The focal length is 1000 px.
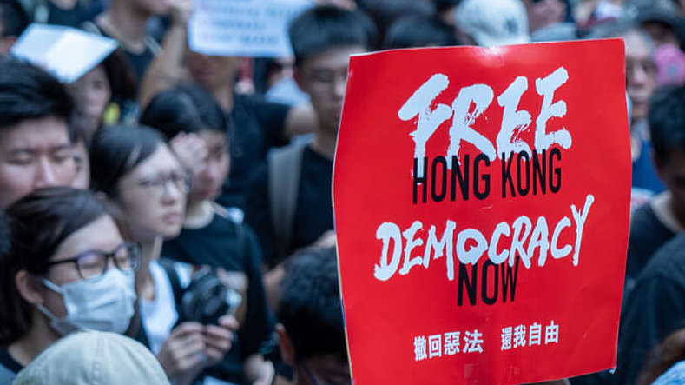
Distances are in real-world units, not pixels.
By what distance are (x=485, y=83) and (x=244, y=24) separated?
145 inches

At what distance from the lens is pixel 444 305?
2.06 m

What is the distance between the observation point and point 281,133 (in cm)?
539

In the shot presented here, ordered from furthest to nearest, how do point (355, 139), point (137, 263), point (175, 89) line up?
point (175, 89), point (137, 263), point (355, 139)

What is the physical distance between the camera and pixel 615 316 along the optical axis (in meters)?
2.23

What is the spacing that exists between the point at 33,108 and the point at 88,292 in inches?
34.7

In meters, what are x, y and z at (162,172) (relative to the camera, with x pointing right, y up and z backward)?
(-0.69, 0.08, -3.85)

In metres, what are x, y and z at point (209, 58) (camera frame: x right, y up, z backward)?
(-0.74, 0.74, -5.55)

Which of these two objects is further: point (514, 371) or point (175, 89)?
point (175, 89)

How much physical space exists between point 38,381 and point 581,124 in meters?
1.28

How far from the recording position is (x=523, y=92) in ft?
6.82

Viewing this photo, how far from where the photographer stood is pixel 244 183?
17.1ft

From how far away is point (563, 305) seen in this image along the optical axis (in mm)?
2156

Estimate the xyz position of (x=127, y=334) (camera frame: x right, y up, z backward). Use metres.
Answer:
(-0.67, -0.44, -3.12)

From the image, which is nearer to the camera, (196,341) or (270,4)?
(196,341)

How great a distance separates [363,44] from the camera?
4.79m

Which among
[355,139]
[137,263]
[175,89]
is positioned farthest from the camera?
[175,89]

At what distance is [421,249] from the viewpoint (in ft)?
6.67

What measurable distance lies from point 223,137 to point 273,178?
1.10 feet

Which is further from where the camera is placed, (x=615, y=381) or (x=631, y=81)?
(x=631, y=81)

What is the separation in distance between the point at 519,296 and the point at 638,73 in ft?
12.1

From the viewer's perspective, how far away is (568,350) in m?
2.17

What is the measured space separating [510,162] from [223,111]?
8.86 feet
